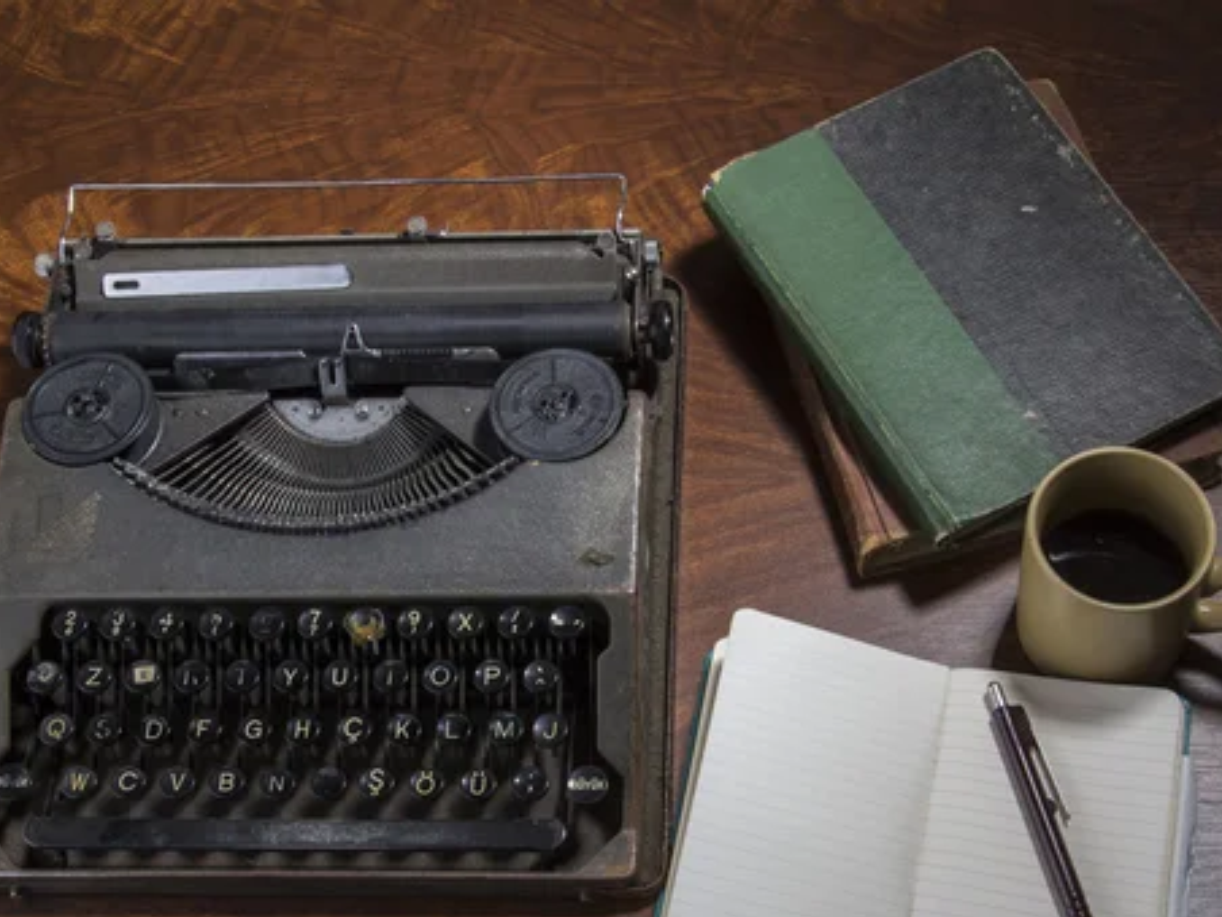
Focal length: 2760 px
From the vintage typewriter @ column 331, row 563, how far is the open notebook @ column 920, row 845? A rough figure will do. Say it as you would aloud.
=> Twenty-five centimetres.
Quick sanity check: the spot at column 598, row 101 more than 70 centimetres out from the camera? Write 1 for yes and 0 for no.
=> 1
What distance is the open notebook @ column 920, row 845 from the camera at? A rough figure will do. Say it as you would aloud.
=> One hundred five centimetres.
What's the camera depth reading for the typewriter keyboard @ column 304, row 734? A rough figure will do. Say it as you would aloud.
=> One hundred six centimetres.
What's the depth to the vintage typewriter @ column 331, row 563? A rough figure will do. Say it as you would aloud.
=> One hundred seven centimetres.
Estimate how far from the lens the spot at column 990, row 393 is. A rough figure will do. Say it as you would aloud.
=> One hundred eleven centimetres.
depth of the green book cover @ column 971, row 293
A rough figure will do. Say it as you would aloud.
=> One hundred thirteen centimetres.
